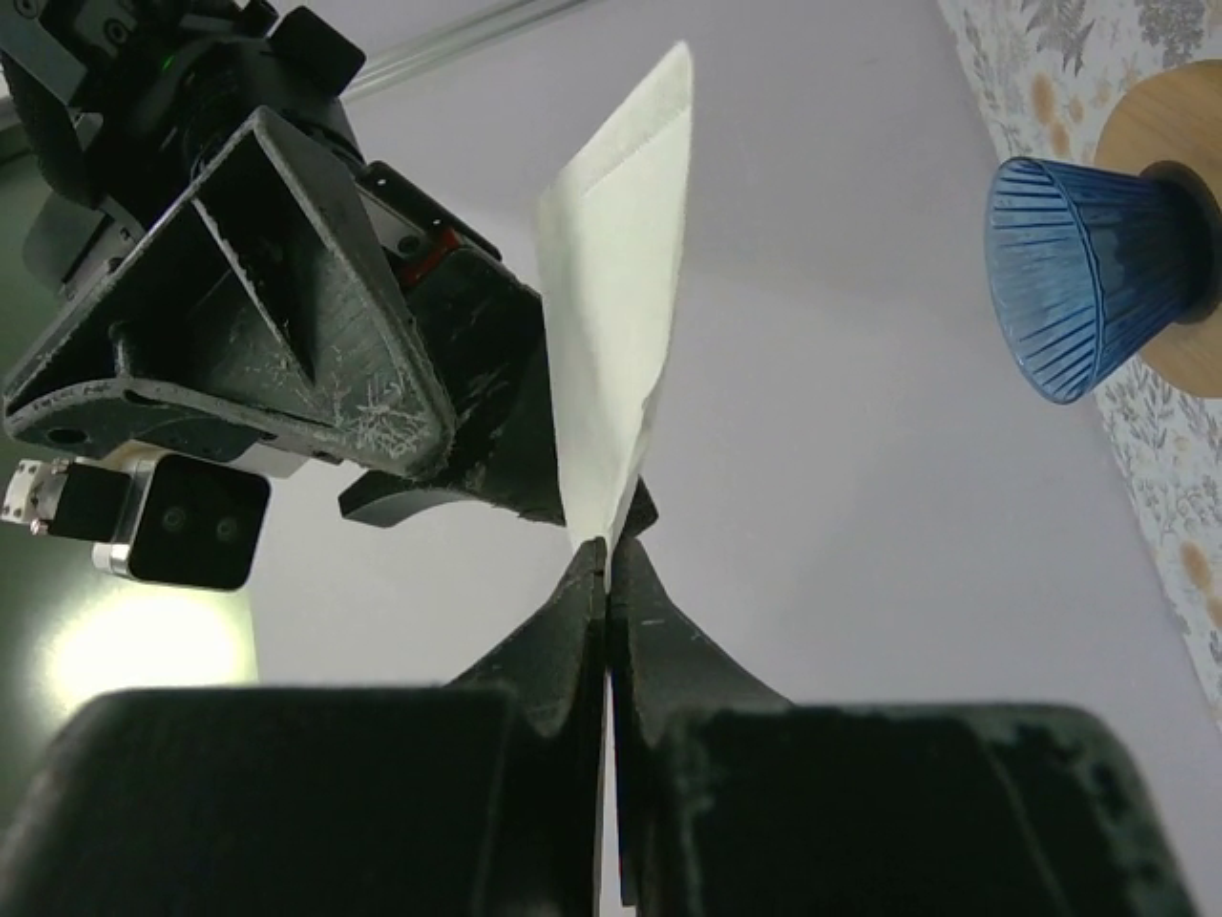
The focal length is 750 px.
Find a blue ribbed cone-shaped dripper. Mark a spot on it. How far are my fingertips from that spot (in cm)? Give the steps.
Where the fingertips would meet: pixel (612, 560), depth ≈ 14.9 cm
Blue ribbed cone-shaped dripper: pixel (1100, 256), depth ≈ 24.2 cm
Forward = object depth - fingertip depth = 24.2 - 14.9 = 9.3 cm
Right of the fingertips ≈ 15.8 cm
Down from the fingertips ≈ -8.6 cm
Distance = sqrt(forward^2 + right^2 + down^2) = sqrt(9.3^2 + 15.8^2 + (-8.6)^2) = 20.3 cm
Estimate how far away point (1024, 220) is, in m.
0.307
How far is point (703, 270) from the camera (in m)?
0.815
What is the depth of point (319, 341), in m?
0.145
